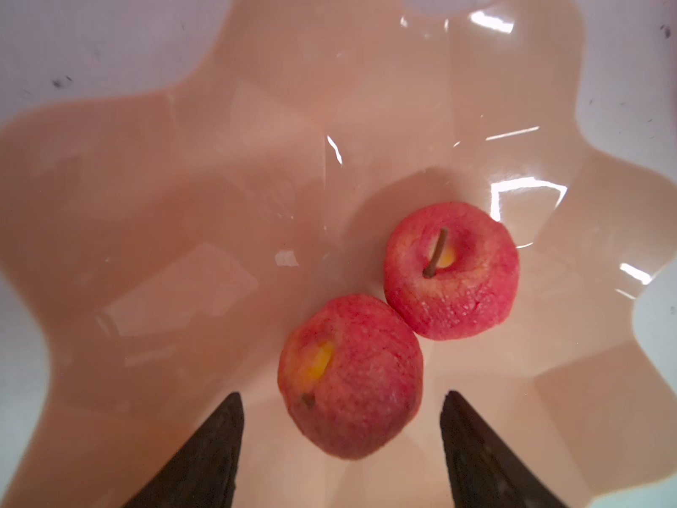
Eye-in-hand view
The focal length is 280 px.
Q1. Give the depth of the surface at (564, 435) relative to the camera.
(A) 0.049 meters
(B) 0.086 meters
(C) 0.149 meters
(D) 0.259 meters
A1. (C)

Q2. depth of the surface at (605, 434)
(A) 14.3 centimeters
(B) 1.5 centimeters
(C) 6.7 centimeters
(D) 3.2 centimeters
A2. (A)

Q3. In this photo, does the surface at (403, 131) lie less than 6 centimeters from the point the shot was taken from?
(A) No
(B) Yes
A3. (A)

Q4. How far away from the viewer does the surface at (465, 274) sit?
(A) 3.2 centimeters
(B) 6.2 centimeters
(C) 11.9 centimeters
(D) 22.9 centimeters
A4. (C)

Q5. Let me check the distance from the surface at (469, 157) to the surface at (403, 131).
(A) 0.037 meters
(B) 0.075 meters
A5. (A)

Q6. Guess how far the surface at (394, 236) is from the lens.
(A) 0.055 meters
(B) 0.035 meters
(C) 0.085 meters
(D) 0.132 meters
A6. (D)

